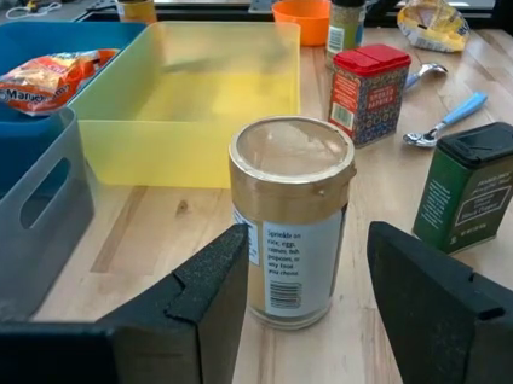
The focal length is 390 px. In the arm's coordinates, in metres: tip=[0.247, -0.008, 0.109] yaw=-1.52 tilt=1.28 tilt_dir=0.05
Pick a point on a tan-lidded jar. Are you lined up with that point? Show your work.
Tan-lidded jar: pixel (290, 221)
Where the gripper would land if it went straight down: below the image
Offset right in the image: about -0.002 m
Offset up in the image: about 0.050 m
Image right, in the arm's axes = (cos(yaw), sin(yaw)) = (cos(-1.52), sin(-1.52)) = (0.051, -0.999)
Image up, in the arm's axes = (-sin(yaw), cos(yaw)) = (0.999, 0.051)
Move = offset right * image right + offset up * image up = -0.002 * (0.051, -0.999) + 0.050 * (0.999, 0.051) = (0.050, 0.005) m
Target = tip + move = (0.247, -0.008) + (0.050, 0.005) = (0.297, -0.003) m
Distance to move = sqrt(0.050^2 + 0.005^2) = 0.050 m
Lined up (within 0.02 m)? 0.050 >= 0.02, so no
